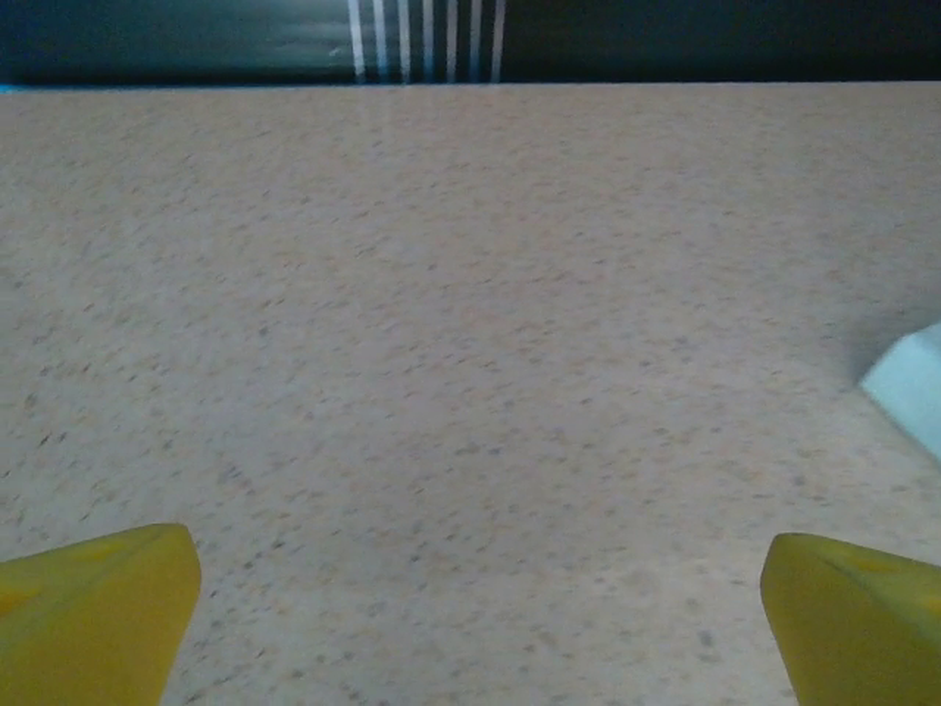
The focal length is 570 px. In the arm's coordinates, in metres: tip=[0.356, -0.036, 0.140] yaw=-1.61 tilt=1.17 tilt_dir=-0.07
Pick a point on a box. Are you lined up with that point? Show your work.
Box: pixel (912, 386)
Going straight down, the gripper lands at: (454, 699)
Gap right in the picture ≈ 0.202 m
Gap up in the picture ≈ 0.121 m
Picture right, in the arm's axes = (cos(yaw), sin(yaw)) = (cos(-1.61), sin(-1.61)) = (-0.039, -0.999)
Picture up, in the arm's axes = (-sin(yaw), cos(yaw)) = (0.999, -0.039)
Move = gap right × picture right + gap up × picture up = 0.202 × (-0.039, -0.999) + 0.121 × (0.999, -0.039) = (0.113, -0.207) m
Goal = tip + move = (0.356, -0.036) + (0.113, -0.207) = (0.469, -0.243) m
Distance to move = √(0.113² + (-0.207)²) = 0.236 m
Lined up (within 0.02 m)? 0.236 ≥ 0.02, so no
